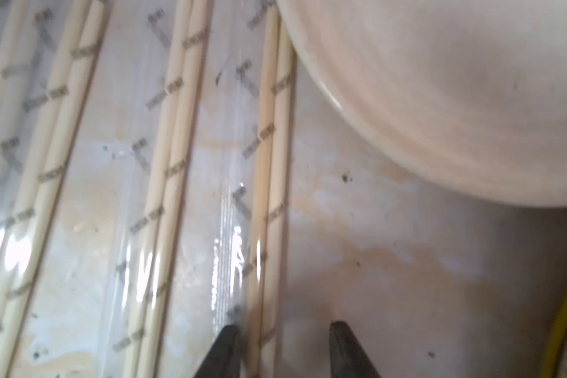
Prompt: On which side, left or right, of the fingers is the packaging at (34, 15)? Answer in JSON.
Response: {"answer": "left"}

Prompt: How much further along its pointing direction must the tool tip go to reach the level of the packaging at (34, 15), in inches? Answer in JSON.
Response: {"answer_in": 1.7}

